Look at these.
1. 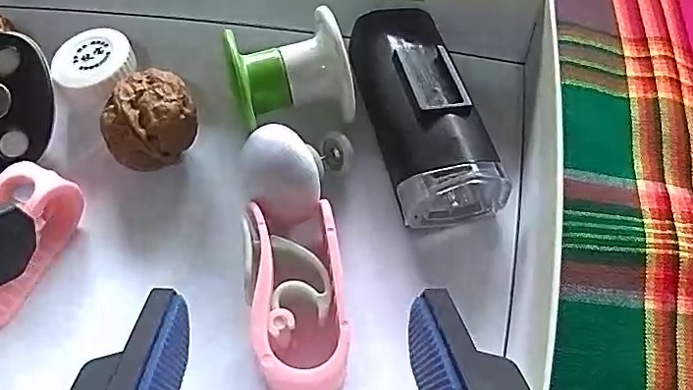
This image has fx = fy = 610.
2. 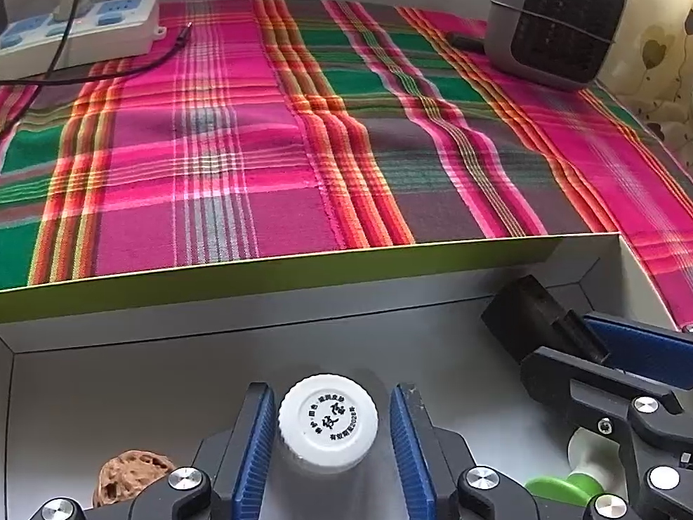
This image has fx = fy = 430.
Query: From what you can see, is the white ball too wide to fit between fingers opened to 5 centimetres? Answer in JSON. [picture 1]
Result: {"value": false}
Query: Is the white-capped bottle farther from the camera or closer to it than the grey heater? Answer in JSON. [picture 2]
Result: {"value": "closer"}
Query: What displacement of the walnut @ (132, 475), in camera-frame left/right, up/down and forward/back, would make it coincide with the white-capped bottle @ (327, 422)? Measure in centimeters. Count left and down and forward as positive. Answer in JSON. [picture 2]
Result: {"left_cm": -4.7, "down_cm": -1.0, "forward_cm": 2.0}
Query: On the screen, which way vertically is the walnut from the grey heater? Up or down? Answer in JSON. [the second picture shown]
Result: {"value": "down"}
